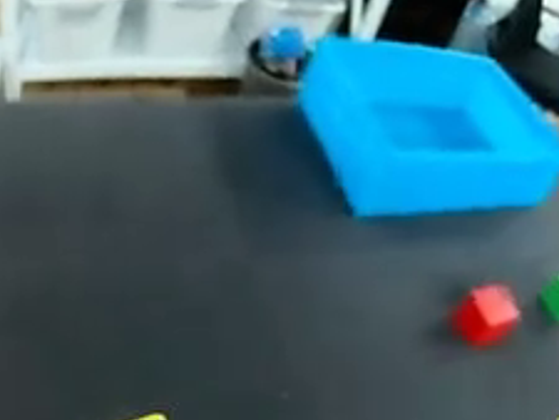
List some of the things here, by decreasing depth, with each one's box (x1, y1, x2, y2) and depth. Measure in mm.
white metal shelf: [17, 52, 246, 82], 1376 mm
red cube: [452, 286, 519, 345], 360 mm

